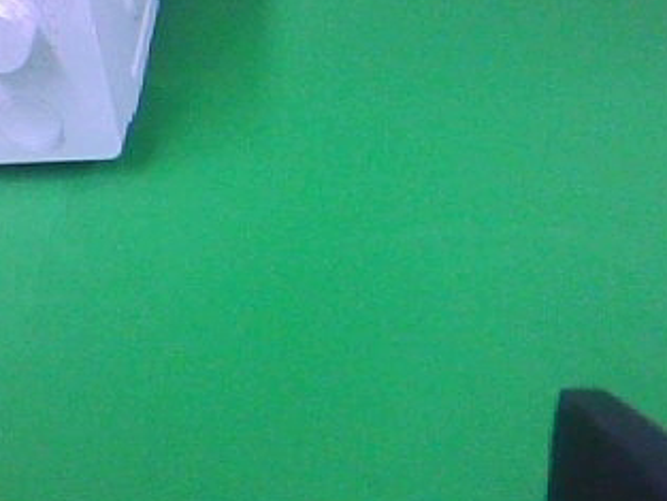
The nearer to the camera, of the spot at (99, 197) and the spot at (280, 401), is the spot at (280, 401).
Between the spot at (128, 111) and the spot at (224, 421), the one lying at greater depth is the spot at (128, 111).
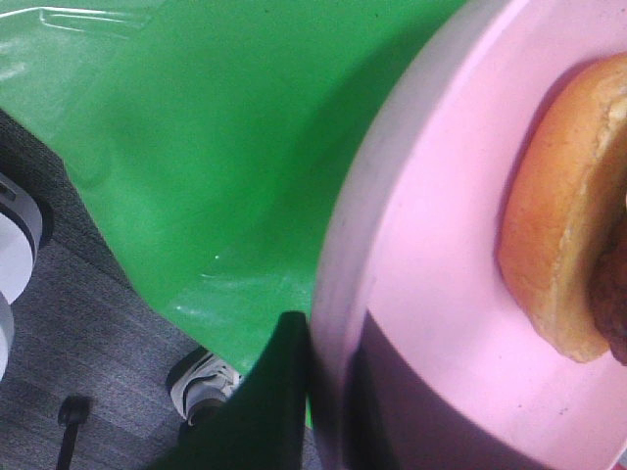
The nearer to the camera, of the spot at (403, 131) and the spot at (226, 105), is the spot at (403, 131).
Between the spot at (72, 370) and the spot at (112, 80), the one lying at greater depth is the spot at (72, 370).
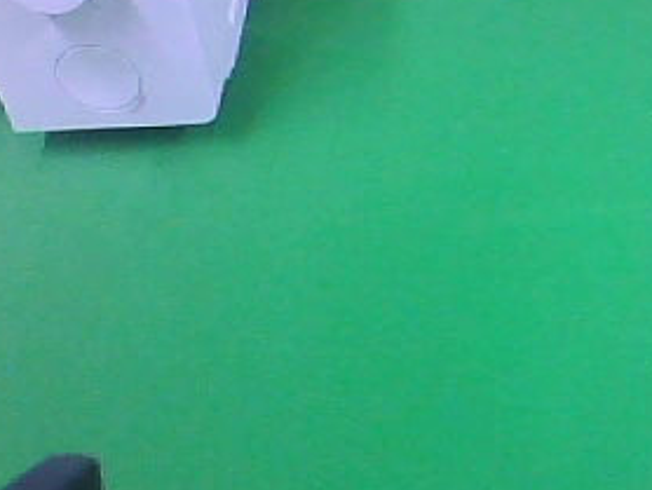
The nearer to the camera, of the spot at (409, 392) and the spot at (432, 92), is the spot at (409, 392).
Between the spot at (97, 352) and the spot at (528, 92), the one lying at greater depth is the spot at (528, 92).
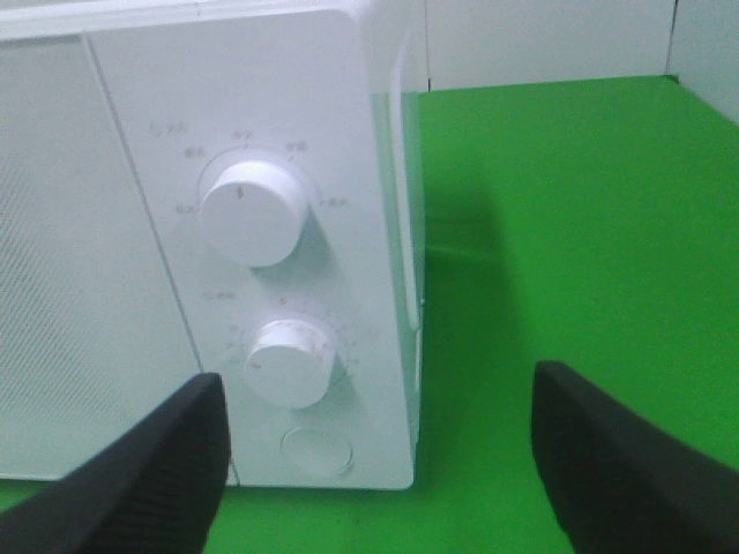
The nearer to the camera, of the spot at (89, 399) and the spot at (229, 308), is the spot at (229, 308).
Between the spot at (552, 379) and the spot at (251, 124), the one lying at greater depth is the spot at (251, 124).
